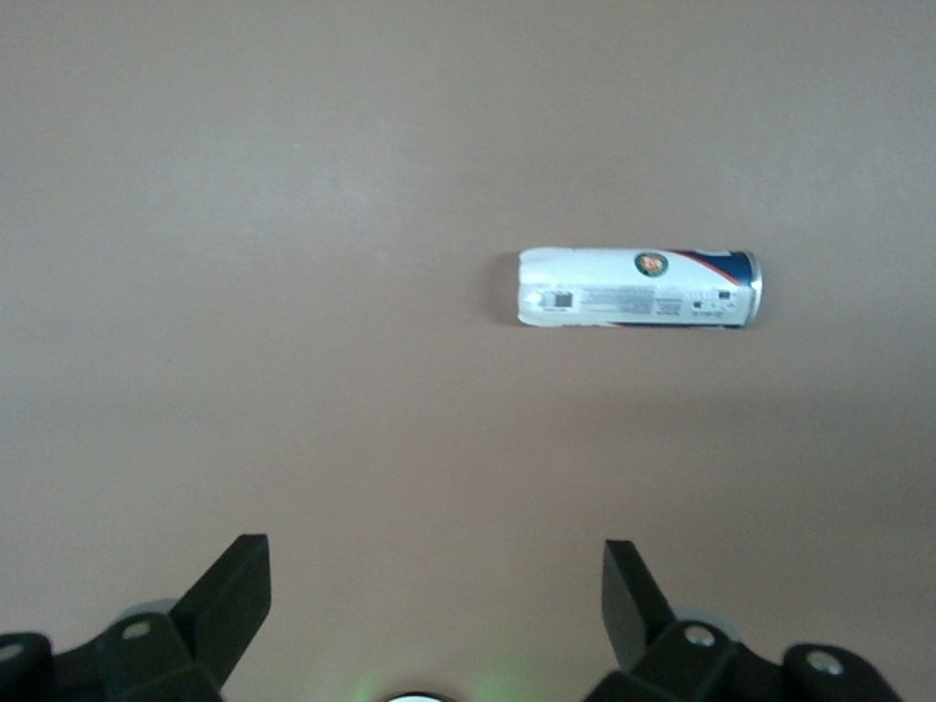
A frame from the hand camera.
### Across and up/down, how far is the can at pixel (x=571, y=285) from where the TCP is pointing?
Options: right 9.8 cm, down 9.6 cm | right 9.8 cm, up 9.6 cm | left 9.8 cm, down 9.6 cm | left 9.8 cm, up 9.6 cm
right 9.8 cm, up 9.6 cm

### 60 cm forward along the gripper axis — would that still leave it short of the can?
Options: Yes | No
No

